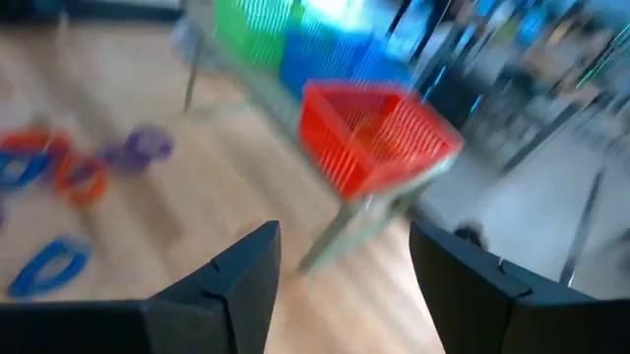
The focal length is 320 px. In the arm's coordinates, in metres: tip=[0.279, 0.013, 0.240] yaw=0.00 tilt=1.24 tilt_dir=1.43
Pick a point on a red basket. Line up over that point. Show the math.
Red basket: at (377, 137)
Going straight down, the gripper lands: below the image
Gap right in the image ≈ 0.104 m
Gap up in the image ≈ 0.259 m
Image right, in the arm's axes = (cos(yaw), sin(yaw)) = (cos(0.00), sin(0.00)) = (1.000, 0.000)
Image up, in the arm's axes = (-sin(yaw), cos(yaw)) = (0.000, 1.000)
Move = gap right × image right + gap up × image up = 0.104 × (1.000, 0.000) + 0.259 × (0.000, 1.000) = (0.104, 0.259) m
Goal = tip + move = (0.279, 0.013) + (0.104, 0.259) = (0.383, 0.272) m
Length of the move = √(0.104² + 0.259²) = 0.279 m
Already lined up (within 0.02 m)? 0.279 ≥ 0.02, so no
